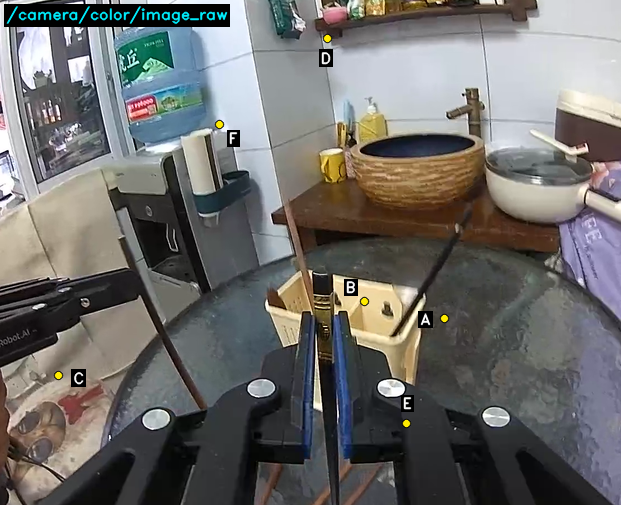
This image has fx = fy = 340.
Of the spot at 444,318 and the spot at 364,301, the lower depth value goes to the spot at 364,301.
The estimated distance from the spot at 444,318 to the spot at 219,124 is 36 in.
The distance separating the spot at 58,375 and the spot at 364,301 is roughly 45 in.
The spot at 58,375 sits 35 in from the camera.
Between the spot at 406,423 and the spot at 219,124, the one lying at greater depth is the spot at 219,124.
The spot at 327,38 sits 43 in from the camera.
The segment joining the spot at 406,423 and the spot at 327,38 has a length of 52 in.
